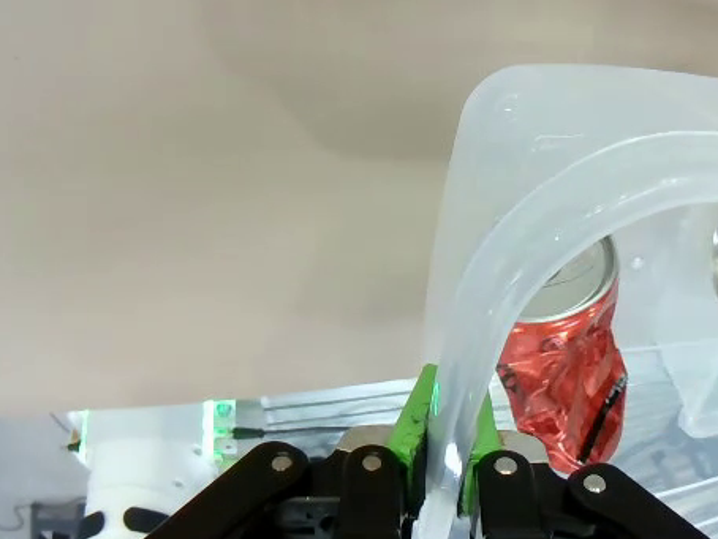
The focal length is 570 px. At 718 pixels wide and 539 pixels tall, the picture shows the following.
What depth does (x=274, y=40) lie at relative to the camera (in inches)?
9.99

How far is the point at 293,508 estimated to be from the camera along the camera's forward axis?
107 mm

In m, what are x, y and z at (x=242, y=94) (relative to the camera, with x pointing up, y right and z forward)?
(0.085, -0.058, 0.269)

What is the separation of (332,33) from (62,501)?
2.55 metres

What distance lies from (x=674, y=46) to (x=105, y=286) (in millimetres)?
365

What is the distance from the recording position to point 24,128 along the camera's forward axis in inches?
10.34

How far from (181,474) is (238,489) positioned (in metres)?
0.45

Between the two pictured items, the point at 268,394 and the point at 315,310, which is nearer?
the point at 315,310

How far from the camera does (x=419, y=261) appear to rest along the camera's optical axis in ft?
1.14

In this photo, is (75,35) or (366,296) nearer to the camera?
(75,35)

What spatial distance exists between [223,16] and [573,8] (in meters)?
0.17

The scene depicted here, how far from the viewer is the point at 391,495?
103 mm

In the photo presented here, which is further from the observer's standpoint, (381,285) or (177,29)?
(381,285)

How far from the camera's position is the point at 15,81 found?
24.6cm

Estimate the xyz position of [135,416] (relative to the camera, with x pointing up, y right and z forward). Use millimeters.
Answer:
(-143, -221, 523)

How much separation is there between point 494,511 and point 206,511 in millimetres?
54

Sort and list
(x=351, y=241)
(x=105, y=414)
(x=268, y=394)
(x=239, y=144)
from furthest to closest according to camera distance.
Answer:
(x=105, y=414) → (x=268, y=394) → (x=351, y=241) → (x=239, y=144)

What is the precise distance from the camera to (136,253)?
0.32 m

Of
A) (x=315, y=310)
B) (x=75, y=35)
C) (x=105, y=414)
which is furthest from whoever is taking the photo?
(x=105, y=414)

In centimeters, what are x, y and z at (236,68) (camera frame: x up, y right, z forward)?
(9.6, -6.0, 26.1)

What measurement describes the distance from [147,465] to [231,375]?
18.4cm

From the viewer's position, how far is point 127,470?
48.8 centimetres

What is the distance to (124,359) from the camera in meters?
0.37
